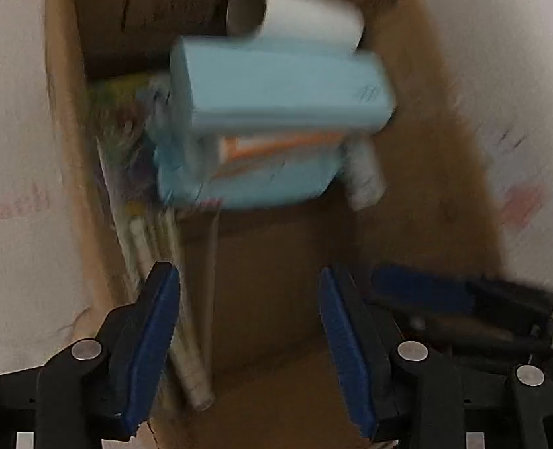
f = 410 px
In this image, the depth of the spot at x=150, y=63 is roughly 29.0 centimeters.
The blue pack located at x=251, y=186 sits 30.7 centimeters from the camera.
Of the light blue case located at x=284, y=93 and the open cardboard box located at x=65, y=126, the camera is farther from the light blue case.
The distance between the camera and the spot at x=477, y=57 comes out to 33.2 centimeters.
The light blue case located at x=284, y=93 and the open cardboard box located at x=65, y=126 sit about 14.2 centimeters from each other.
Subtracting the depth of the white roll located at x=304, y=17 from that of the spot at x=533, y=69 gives 5.1 centimeters.
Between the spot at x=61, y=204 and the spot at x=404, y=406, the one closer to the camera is the spot at x=404, y=406.
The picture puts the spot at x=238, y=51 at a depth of 23.1 centimeters.
